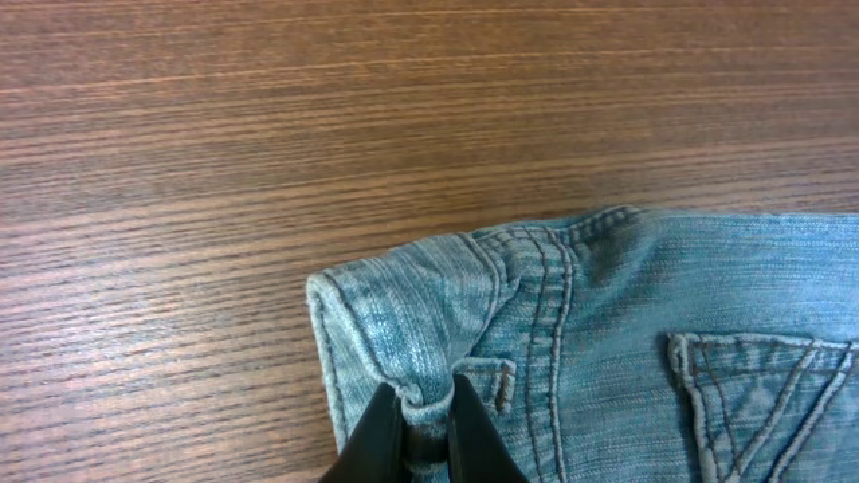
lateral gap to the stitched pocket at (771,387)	Right: 11 centimetres.
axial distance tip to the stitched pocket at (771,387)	3 centimetres.
